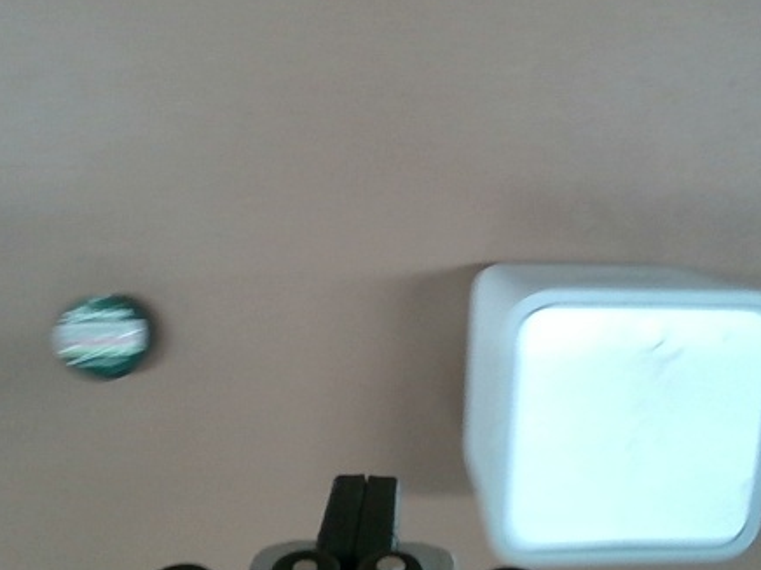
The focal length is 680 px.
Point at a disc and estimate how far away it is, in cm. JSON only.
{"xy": [105, 337], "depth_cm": 41.2}
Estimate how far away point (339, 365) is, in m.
0.447
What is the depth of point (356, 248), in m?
0.433
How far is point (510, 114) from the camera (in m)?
0.423
